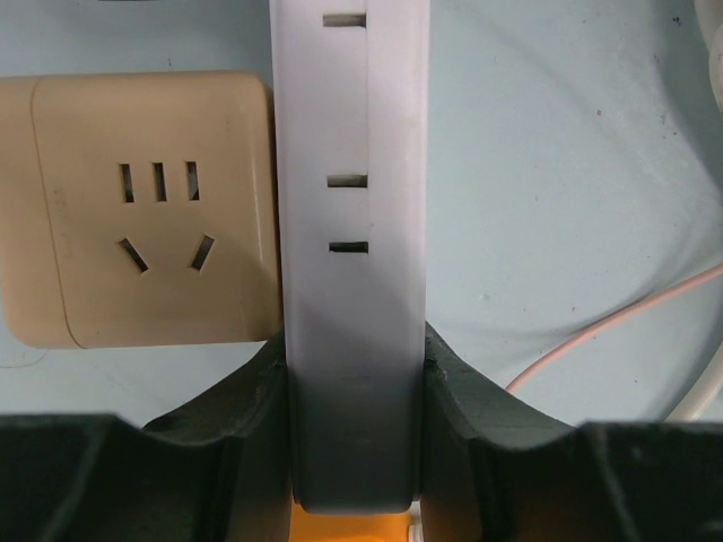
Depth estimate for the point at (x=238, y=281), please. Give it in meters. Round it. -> 0.10 meters
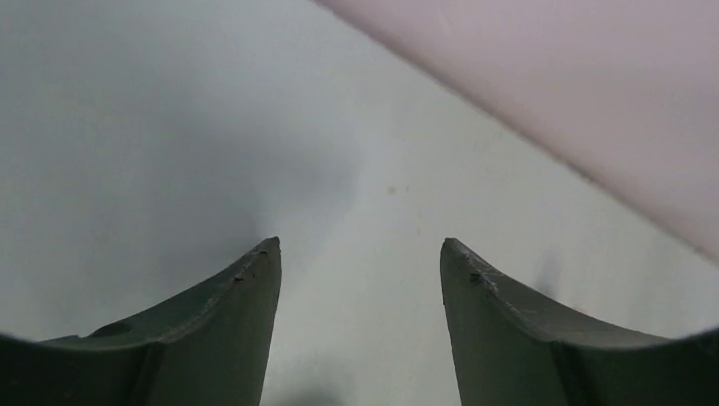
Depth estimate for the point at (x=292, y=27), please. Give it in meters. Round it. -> 0.15 meters
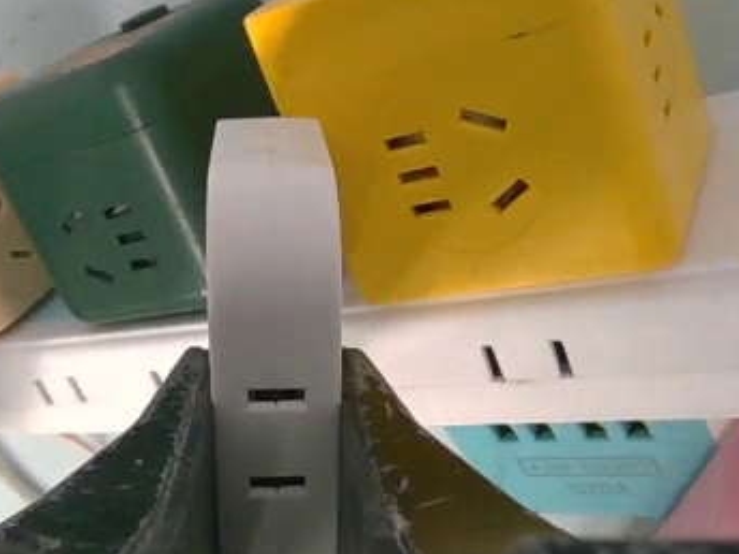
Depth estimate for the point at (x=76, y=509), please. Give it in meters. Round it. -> 0.08 meters
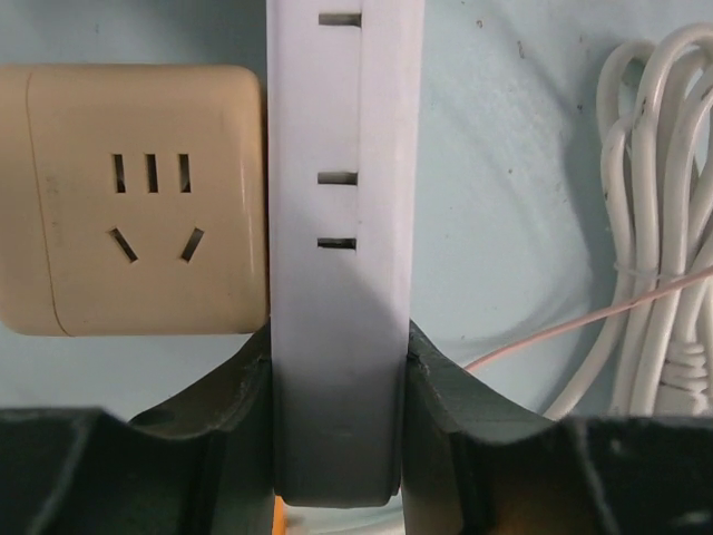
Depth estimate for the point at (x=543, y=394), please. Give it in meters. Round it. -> 0.21 meters
